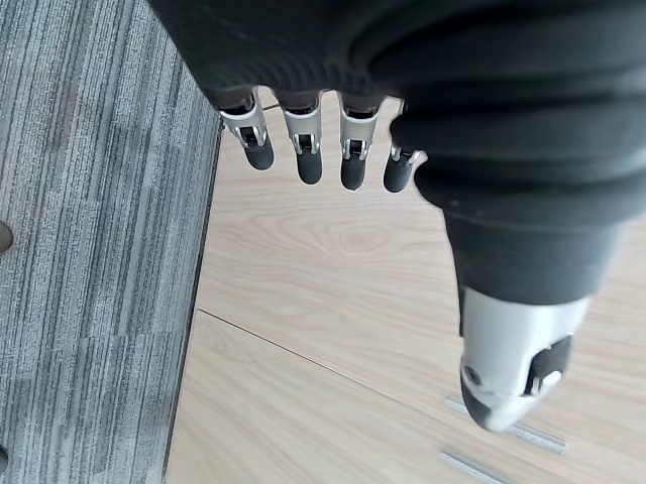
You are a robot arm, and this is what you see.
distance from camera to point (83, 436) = 610 millimeters.
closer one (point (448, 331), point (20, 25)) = Point (448, 331).
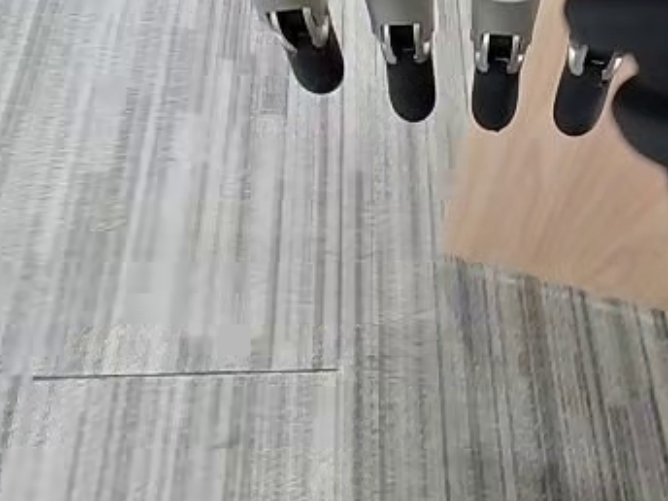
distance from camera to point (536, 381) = 638 millimeters.
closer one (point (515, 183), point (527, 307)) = Point (515, 183).
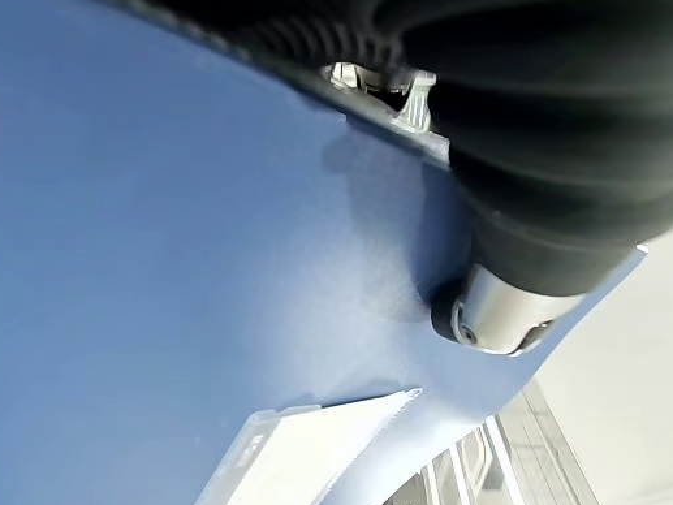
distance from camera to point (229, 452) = 127 millimeters.
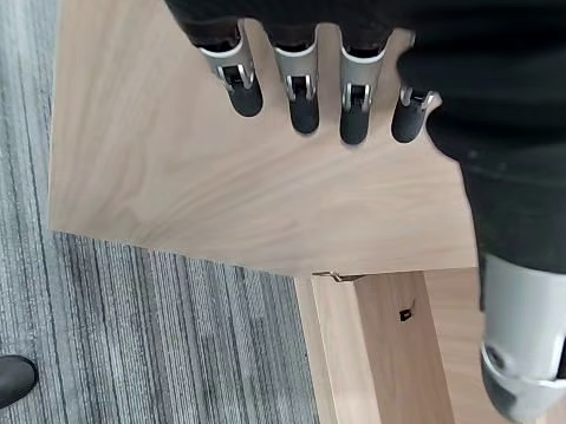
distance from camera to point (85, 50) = 147 millimeters.
